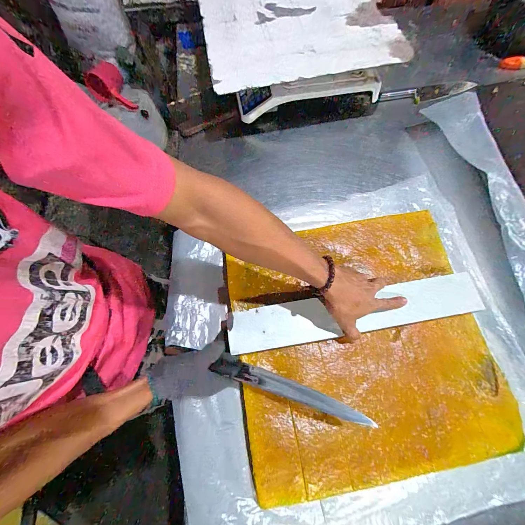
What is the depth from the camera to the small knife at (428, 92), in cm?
68.0
